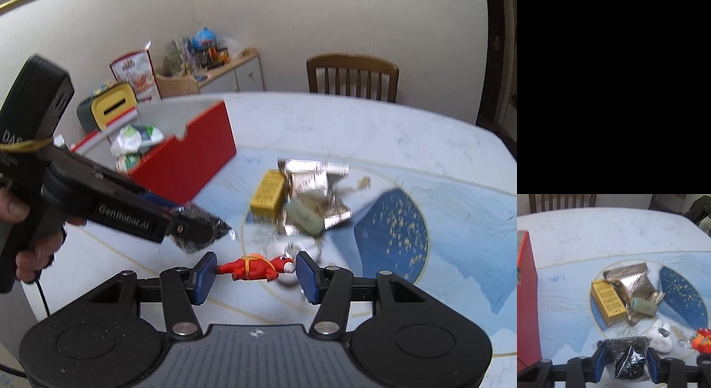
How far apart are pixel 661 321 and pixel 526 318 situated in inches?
7.69

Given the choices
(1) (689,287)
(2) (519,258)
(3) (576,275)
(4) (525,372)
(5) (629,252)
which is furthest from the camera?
(5) (629,252)

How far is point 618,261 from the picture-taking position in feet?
1.232

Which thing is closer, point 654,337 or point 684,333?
point 654,337

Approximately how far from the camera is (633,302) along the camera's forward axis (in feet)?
0.862

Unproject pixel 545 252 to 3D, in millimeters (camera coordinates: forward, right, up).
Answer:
(366, -158, 92)

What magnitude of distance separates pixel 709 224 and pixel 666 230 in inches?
39.13

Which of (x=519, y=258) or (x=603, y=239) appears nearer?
(x=519, y=258)

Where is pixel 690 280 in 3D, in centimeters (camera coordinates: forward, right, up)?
(37.7, 18.1, 2.9)

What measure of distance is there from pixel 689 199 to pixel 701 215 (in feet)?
3.468

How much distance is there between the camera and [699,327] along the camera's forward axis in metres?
0.289

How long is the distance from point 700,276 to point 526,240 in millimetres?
393

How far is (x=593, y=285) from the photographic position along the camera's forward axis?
278mm

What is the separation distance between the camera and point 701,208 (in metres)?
1.360

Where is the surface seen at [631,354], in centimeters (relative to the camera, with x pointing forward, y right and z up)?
(13.2, 1.4, -5.2)

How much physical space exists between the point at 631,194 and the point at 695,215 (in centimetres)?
71.2

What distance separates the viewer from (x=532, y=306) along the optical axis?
231 millimetres

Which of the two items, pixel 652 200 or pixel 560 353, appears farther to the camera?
pixel 652 200

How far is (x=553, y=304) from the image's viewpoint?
10.97 inches

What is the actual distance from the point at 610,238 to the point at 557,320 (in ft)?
0.885

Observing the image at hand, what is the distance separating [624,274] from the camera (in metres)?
0.288

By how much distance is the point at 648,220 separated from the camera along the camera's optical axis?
557 mm

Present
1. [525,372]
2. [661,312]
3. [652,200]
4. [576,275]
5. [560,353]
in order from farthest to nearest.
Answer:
[652,200] > [576,275] > [661,312] > [560,353] > [525,372]
